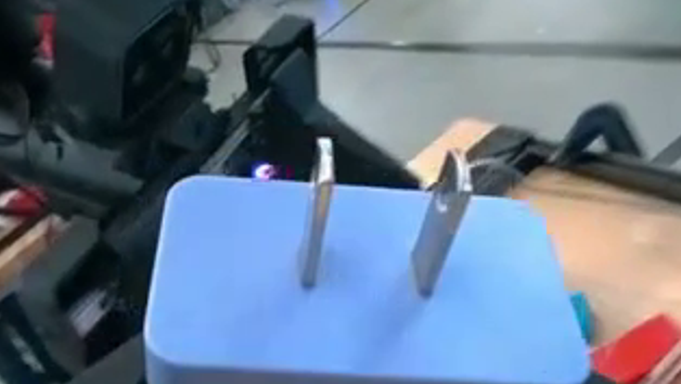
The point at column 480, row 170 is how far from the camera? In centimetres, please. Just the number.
73.8
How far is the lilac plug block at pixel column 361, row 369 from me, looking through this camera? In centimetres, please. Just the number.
7.5
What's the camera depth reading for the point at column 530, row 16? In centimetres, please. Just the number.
345.9
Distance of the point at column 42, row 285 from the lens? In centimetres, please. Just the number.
22.4
